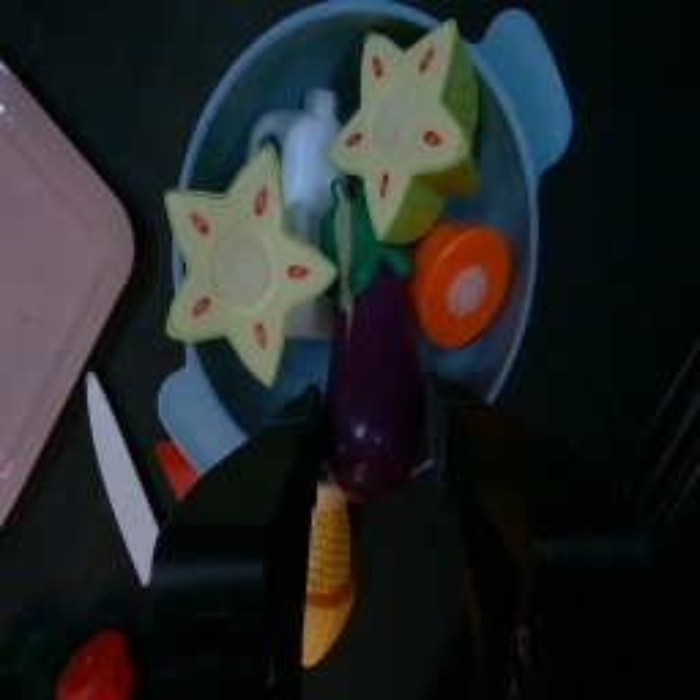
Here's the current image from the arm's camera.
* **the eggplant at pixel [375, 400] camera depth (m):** 0.126
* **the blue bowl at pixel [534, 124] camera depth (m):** 0.140
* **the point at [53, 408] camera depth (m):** 0.189
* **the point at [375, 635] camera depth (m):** 0.235
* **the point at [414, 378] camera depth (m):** 0.133
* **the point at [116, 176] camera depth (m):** 0.183
